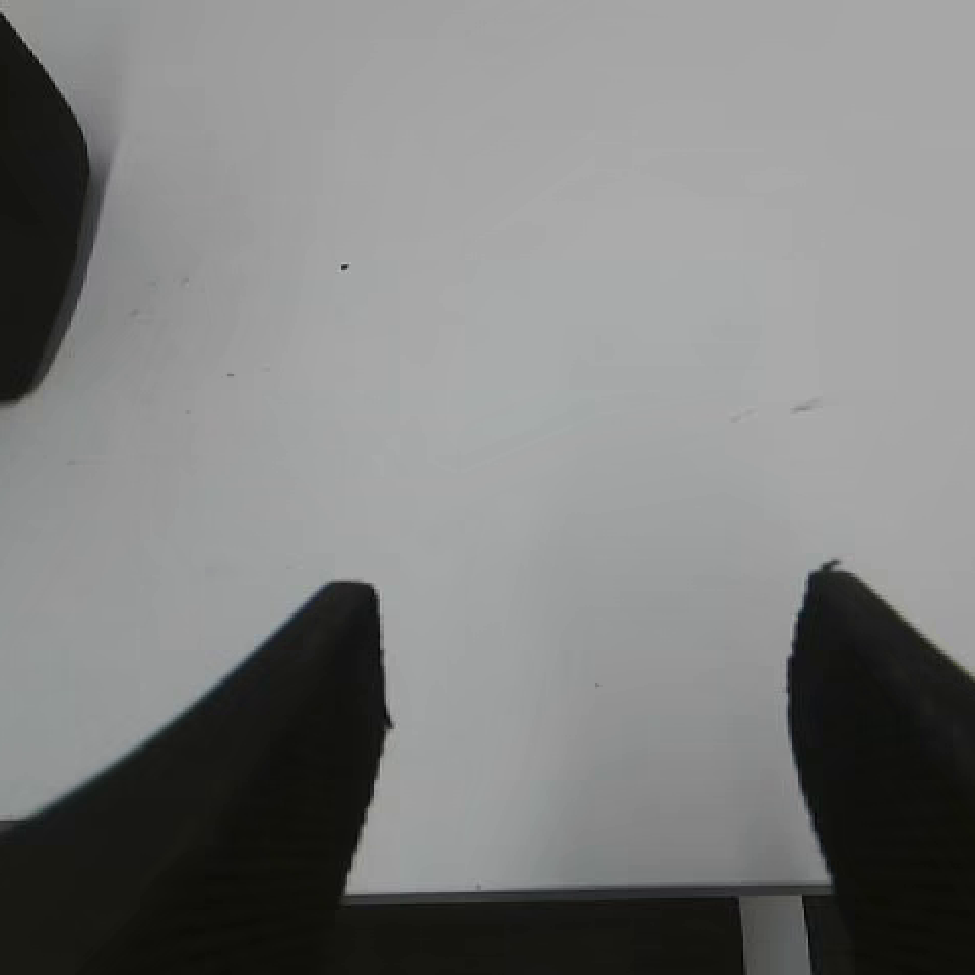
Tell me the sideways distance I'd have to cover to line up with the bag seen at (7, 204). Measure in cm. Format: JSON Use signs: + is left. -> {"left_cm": 22.7}
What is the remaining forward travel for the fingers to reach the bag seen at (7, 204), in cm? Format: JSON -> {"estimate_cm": 31.4}
